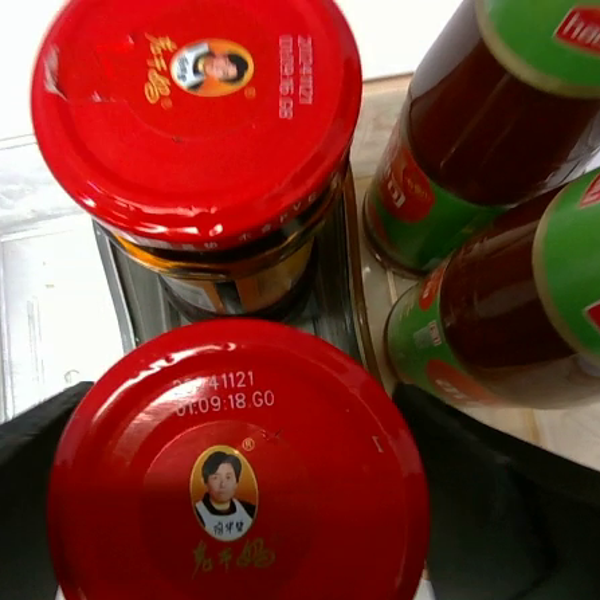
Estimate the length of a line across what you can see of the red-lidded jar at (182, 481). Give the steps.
Real span ≈ 6.2 cm
Opposite edges: (51, 481), (424, 481)
Apparent span = 424 − 51 = 373 px
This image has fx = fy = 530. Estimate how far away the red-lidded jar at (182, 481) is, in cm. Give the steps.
Distance from the camera = focal length × real span ÷ apparent span = 530 × 6.2 ÷ 373 = 8.8 cm
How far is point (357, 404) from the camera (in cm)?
8.6
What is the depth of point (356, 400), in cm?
8.6
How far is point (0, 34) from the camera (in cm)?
26.2
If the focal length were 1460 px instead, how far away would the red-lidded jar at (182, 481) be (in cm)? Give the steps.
Distance from the camera = focal length × real span ÷ apparent span = 1460 × 6.2 ÷ 373 = 24.3 cm
